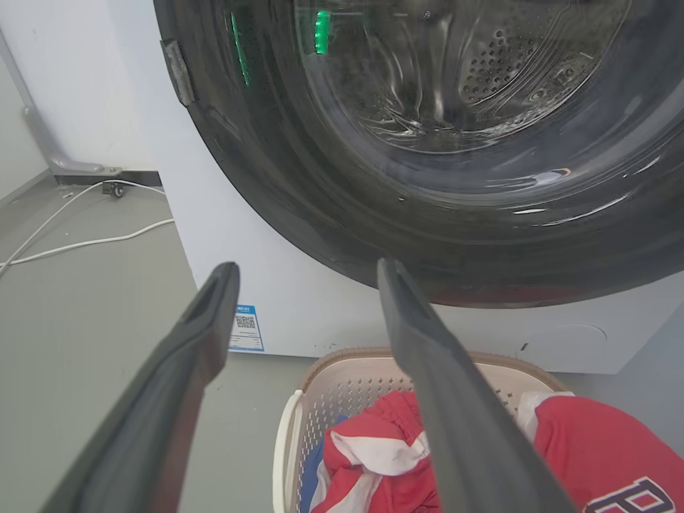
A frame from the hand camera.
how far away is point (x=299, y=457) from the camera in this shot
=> 35.0 centimeters, roughly.
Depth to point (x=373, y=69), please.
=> It's roughly 31.2 centimeters from the lens.
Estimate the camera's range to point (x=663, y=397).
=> Point (x=663, y=397) sits about 53.3 centimeters away.
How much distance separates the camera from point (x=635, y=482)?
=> It's 26.3 centimeters away.
